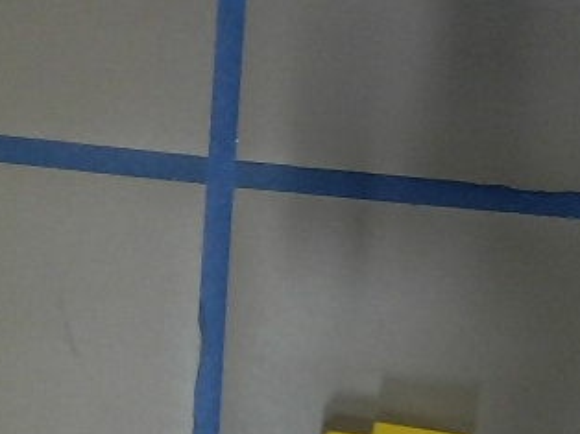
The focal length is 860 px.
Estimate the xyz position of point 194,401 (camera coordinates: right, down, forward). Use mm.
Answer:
(-36, 71, 335)

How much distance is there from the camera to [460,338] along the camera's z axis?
0.321 m

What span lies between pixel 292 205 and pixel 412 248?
1.90 inches

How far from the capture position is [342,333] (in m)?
0.327

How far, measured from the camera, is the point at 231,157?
329 millimetres

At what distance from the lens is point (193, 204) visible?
0.333m

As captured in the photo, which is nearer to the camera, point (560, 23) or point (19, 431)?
point (560, 23)

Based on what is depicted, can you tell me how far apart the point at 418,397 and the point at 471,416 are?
0.072ft

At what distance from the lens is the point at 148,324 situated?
337mm

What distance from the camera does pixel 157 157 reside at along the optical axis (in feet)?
1.092

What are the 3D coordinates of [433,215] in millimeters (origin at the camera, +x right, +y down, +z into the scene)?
(54, -1, 320)

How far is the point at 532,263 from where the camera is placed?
316 mm

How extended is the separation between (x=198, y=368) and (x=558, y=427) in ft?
0.463

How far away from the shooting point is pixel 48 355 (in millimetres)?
344

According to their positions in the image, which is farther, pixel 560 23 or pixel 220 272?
pixel 220 272

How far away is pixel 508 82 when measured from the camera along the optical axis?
12.27 inches

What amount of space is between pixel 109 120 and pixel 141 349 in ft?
0.287

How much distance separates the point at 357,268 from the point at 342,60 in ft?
0.256

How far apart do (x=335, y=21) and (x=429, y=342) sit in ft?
0.411

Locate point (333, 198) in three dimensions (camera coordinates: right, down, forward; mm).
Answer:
(17, -7, 326)

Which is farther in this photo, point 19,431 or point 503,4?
point 19,431
